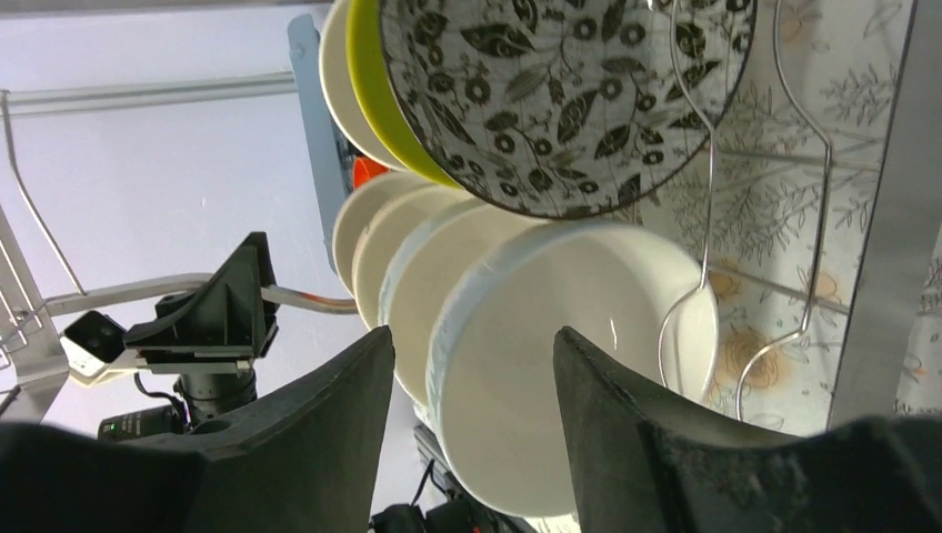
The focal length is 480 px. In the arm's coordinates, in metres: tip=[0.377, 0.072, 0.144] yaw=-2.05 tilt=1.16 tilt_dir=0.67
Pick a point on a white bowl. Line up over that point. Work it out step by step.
White bowl: at (593, 277)
Spot straight below the gripper: (683, 270)
Offset right in the image ≈ -0.012 m
Offset up in the image ≈ -0.001 m
Image right, in the arm's axes = (cos(yaw), sin(yaw)) = (cos(-2.05), sin(-2.05)) = (-0.461, -0.887)
Image up, in the arm's axes = (-sin(yaw), cos(yaw)) = (0.887, -0.461)
Move = offset right × image right + offset up × image up = -0.012 × (-0.461, -0.887) + (-0.001) × (0.887, -0.461) = (0.005, 0.011) m
Goal = tip + move = (0.377, 0.072) + (0.005, 0.011) = (0.382, 0.083) m
Distance to move = √(0.005² + 0.011²) = 0.012 m
Lined up before the move (within 0.02 m)? 0.012 < 0.02, so yes
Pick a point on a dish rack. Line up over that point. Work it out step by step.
Dish rack: at (904, 221)
Spot straight below the gripper: (683, 270)
Offset right in the image ≈ 0.040 m
Offset up in the image ≈ 0.027 m
Image right, in the arm's axes = (cos(yaw), sin(yaw)) = (cos(-2.05), sin(-2.05)) = (-0.461, -0.887)
Image up, in the arm's axes = (-sin(yaw), cos(yaw)) = (0.887, -0.461)
Move = offset right × image right + offset up × image up = 0.040 × (-0.461, -0.887) + 0.027 × (0.887, -0.461) = (0.006, -0.048) m
Goal = tip + move = (0.377, 0.072) + (0.006, -0.048) = (0.383, 0.024) m
Distance to move = √(0.006² + (-0.048)²) = 0.048 m
Lined up before the move (within 0.02 m)? 0.048 ≥ 0.02, so no
